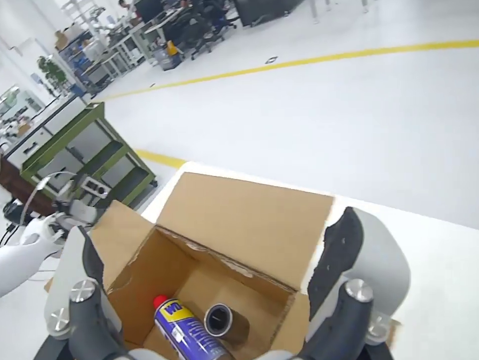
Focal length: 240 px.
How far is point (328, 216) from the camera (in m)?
0.28
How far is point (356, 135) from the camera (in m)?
1.39
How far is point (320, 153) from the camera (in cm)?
144.7
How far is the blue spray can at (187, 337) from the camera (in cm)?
38.3
